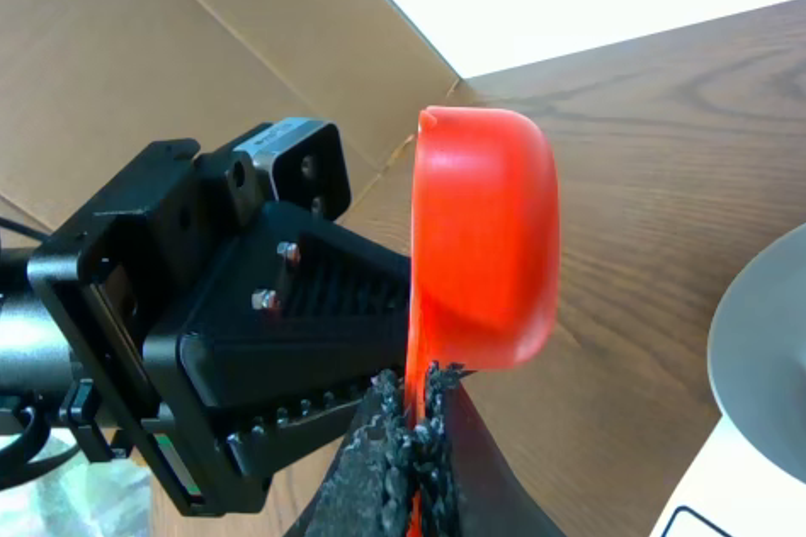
Q: How far should the hand move laterally to line up with the red plastic measuring scoop seen at (485, 192), in inches? Tell me briefly.
A: 0.6 inches to the right.
Q: How far forward, along the gripper's axis, is the red plastic measuring scoop seen at (485, 192) from the tips of the jaws, in inches? Tell me briefly.
A: Roughly 0.6 inches ahead of the tips.
